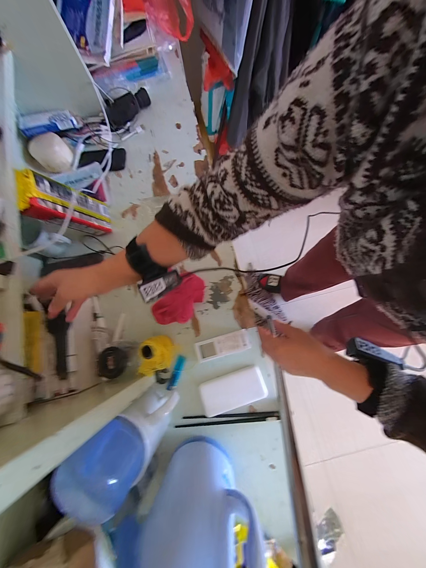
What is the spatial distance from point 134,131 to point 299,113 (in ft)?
1.993

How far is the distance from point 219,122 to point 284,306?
42.33 inches

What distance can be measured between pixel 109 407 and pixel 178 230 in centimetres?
25.9

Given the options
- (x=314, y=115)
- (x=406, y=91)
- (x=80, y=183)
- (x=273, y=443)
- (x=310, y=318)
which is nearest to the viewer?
(x=406, y=91)

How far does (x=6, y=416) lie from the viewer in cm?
25.9

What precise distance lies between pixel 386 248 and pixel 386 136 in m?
0.103

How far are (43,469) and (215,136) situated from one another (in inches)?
55.04

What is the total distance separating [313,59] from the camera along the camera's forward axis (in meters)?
0.153

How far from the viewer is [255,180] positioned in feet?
0.701

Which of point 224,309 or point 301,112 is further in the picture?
point 224,309

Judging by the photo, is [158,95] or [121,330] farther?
[158,95]

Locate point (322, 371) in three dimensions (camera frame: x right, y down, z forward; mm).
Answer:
(170, 136, 305)

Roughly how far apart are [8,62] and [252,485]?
3.241 ft

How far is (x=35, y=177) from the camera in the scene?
369 mm

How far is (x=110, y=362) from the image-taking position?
0.376 metres

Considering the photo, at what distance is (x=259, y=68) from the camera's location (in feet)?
2.544

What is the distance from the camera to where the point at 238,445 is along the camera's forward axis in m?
0.411

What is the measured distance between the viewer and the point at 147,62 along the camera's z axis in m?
0.572

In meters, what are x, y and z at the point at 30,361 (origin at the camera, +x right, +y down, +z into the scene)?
(-0.347, 0.147, 0.372)

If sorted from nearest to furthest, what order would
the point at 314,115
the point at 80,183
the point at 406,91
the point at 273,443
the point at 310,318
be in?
the point at 406,91 < the point at 314,115 < the point at 273,443 < the point at 80,183 < the point at 310,318

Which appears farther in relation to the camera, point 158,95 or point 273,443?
point 158,95

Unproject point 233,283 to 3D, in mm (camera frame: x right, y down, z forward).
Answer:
(50, 0, 488)

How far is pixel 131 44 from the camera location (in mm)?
544
